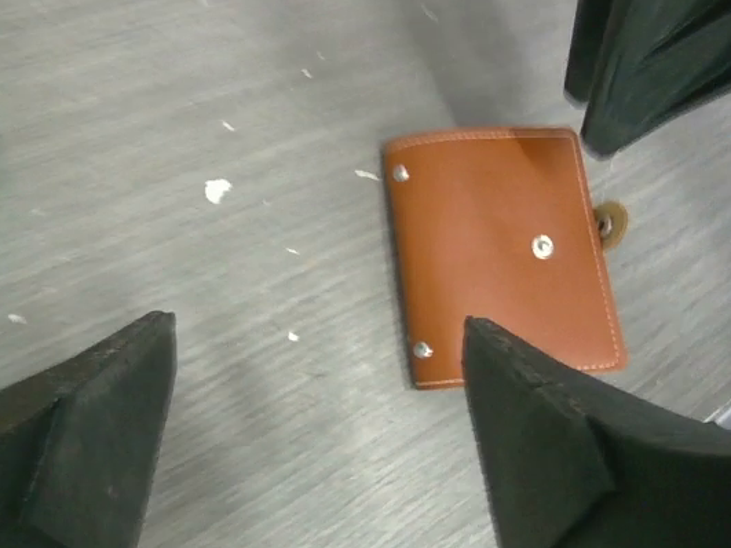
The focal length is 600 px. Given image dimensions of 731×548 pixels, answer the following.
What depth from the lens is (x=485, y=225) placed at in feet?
0.792

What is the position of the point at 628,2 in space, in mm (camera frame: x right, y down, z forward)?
(80, -83, 184)

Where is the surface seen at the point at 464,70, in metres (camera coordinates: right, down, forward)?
(0.047, -0.098, 0.288)

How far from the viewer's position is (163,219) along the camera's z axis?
213 mm

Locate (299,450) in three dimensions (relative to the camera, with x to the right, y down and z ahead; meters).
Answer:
(-0.024, 0.064, 0.216)

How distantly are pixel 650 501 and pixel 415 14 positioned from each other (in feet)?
0.858

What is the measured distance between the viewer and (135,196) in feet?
0.690

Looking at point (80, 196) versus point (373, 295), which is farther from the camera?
point (373, 295)

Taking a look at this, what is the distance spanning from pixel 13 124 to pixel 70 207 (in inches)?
1.39

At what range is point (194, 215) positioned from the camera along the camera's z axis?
0.218m

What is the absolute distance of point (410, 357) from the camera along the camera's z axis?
241 millimetres

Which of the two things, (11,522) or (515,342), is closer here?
(11,522)

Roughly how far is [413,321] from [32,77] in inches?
6.61

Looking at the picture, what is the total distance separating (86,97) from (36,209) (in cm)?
4.7

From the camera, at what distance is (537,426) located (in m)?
0.100

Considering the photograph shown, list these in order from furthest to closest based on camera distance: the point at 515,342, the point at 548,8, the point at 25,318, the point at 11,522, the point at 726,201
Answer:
the point at 726,201 > the point at 548,8 > the point at 25,318 > the point at 515,342 > the point at 11,522

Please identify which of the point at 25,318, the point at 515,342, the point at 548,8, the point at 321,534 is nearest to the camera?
the point at 515,342

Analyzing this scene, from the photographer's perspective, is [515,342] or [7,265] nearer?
[515,342]

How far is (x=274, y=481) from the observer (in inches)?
8.29

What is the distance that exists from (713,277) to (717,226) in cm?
3.1

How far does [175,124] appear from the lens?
22.2 centimetres

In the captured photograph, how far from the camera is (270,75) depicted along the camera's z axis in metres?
0.244

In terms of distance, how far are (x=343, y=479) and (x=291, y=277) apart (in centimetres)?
7.8
